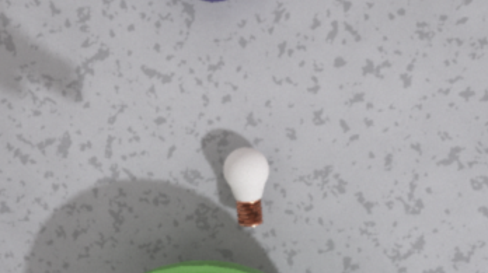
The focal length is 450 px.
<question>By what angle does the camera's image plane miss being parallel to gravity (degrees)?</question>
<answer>80</answer>
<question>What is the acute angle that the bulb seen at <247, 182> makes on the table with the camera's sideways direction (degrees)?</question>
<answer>85</answer>
